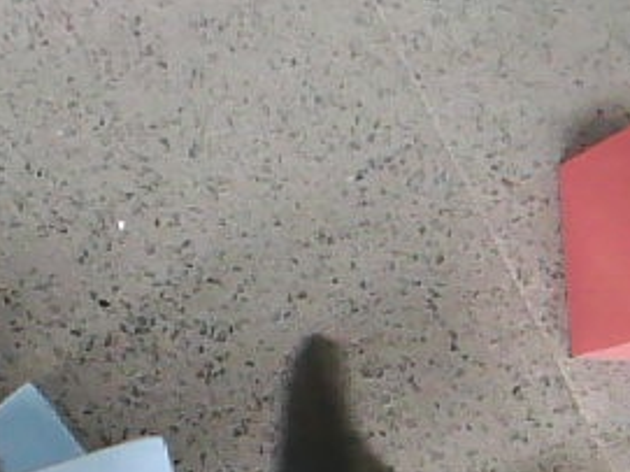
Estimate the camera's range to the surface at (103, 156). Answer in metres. 0.319 metres
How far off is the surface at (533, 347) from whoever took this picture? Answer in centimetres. 35.0 centimetres
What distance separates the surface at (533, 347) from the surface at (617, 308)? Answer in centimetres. 2.8 centimetres
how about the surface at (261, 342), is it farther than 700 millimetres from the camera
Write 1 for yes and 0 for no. 0
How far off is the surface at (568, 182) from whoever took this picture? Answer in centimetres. 36.2 centimetres
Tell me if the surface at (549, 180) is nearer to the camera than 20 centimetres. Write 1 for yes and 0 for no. 0
